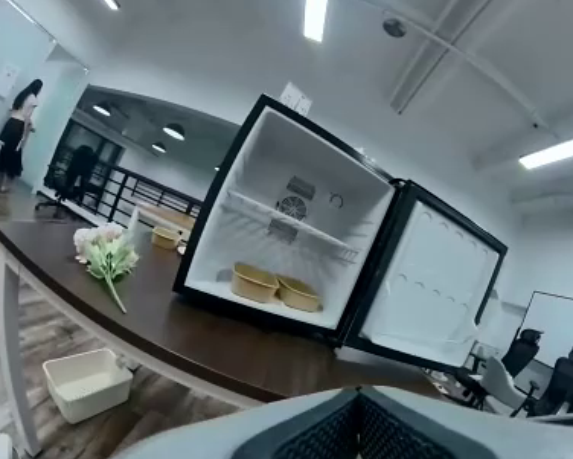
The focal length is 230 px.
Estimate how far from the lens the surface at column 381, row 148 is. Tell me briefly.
Around 3.05 m.
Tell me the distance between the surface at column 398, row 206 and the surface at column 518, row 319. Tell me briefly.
They're about 3.68 m apart.
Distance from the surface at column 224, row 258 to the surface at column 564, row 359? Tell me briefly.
Around 2.65 m.
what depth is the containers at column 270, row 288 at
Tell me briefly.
Maybe 0.55 m.
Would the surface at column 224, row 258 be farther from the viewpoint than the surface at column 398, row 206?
Yep
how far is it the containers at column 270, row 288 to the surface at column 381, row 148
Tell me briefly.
About 3.13 m, straight-line.
